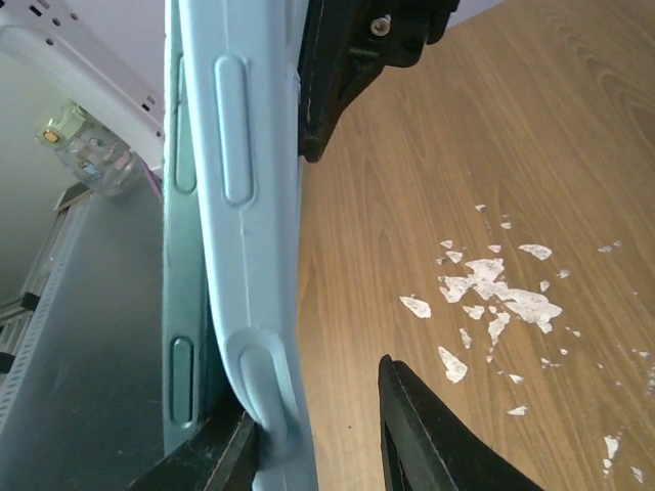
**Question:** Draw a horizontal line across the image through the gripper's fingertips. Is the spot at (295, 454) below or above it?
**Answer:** Below.

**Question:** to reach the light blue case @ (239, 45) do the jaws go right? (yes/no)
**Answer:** No.

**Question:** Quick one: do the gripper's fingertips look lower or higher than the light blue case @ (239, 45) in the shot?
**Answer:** Lower.

